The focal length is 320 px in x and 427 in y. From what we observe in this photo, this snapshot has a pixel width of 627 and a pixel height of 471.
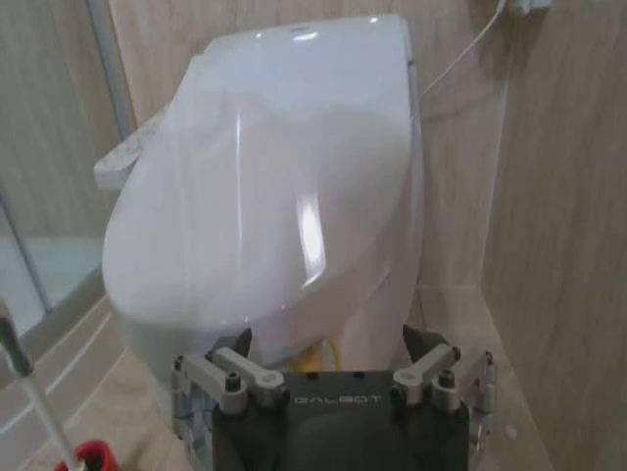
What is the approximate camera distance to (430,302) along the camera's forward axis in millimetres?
840

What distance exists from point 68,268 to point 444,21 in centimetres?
104.4

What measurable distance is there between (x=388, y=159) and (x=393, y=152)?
1.1 centimetres

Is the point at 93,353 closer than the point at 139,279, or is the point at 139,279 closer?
the point at 139,279

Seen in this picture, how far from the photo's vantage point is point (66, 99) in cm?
79.7

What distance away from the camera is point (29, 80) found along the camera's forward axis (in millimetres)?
709

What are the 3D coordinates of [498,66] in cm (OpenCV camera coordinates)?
(41.7, -30.2, 72.0)

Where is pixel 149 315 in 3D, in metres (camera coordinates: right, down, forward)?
(-0.131, 0.044, 0.245)

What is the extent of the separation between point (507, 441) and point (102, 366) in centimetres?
82.8

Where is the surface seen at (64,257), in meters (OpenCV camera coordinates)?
(-0.648, 0.032, 0.796)

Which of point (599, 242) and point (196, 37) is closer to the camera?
point (599, 242)

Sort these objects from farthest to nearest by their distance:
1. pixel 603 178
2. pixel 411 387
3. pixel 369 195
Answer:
1. pixel 603 178
2. pixel 369 195
3. pixel 411 387

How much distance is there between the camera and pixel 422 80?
30.85 inches

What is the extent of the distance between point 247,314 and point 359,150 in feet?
0.604

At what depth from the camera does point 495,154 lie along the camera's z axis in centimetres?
75.8

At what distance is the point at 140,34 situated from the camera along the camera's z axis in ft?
2.722

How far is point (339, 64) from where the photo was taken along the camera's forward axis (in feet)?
1.505

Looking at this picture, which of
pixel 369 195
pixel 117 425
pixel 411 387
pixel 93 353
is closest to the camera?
pixel 411 387

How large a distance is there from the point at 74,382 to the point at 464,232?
95.8 cm

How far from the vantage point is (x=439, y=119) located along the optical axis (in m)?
0.791

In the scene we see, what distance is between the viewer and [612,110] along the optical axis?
0.413 metres

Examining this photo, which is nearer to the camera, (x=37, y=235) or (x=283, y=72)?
(x=283, y=72)

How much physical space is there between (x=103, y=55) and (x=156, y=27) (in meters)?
0.169
